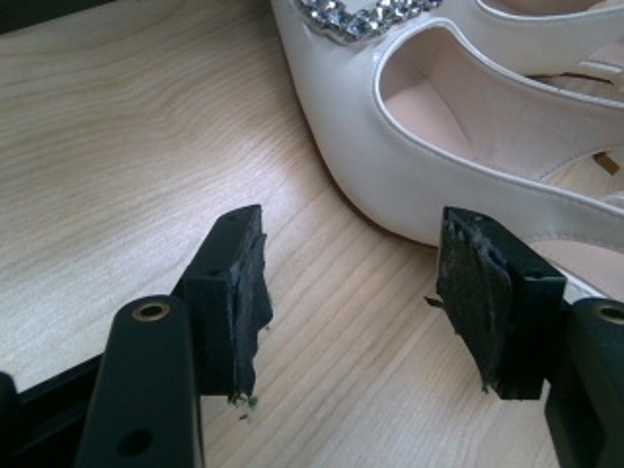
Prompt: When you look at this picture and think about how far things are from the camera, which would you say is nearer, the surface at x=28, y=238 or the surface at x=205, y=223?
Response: the surface at x=28, y=238

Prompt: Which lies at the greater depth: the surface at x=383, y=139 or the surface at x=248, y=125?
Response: the surface at x=248, y=125

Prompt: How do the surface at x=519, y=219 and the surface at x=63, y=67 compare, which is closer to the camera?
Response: the surface at x=519, y=219

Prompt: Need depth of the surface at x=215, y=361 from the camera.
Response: 7 centimeters

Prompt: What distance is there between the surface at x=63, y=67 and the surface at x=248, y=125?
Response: 7 centimeters

